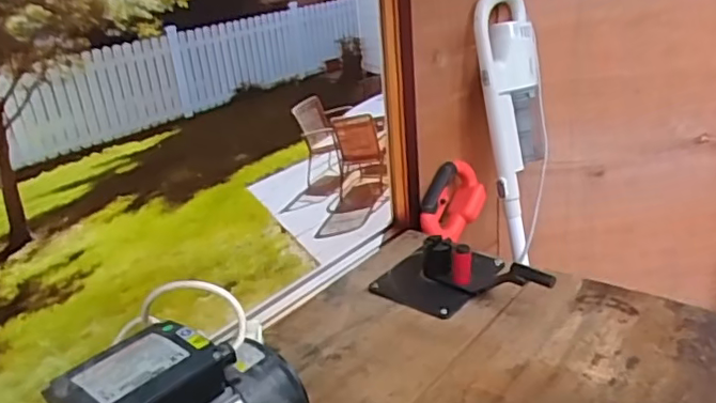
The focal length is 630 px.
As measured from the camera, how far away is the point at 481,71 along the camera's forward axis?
1204 mm

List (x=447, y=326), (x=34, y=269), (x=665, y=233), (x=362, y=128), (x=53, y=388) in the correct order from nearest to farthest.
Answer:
(x=53, y=388)
(x=34, y=269)
(x=447, y=326)
(x=362, y=128)
(x=665, y=233)

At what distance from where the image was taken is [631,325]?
891mm

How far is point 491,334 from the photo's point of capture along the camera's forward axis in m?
0.907

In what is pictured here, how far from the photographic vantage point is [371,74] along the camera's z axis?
1.021m

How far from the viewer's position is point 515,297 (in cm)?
97.1

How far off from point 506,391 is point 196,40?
590 mm

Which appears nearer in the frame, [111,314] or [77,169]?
[77,169]

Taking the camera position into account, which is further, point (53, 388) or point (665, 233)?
point (665, 233)

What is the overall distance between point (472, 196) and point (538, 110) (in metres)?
0.212

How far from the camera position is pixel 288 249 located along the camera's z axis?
3.194ft

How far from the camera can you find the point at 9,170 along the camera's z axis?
2.099 ft

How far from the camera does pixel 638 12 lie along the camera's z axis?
1246 millimetres

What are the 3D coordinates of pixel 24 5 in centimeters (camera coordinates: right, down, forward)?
(-33.0, -19.3, 62.4)

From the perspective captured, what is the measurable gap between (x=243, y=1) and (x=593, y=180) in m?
0.929

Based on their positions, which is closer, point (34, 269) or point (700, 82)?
point (34, 269)

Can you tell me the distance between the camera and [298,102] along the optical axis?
3.009 feet

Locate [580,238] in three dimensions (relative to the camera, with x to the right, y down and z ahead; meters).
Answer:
(0.529, 0.089, 1.481)

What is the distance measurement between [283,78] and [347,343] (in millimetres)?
395

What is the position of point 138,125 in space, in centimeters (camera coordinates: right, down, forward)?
(-26.0, -8.9, 74.3)

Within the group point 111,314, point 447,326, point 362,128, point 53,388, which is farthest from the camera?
point 362,128

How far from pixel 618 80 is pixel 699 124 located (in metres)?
0.224

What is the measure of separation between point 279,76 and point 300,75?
0.128 feet
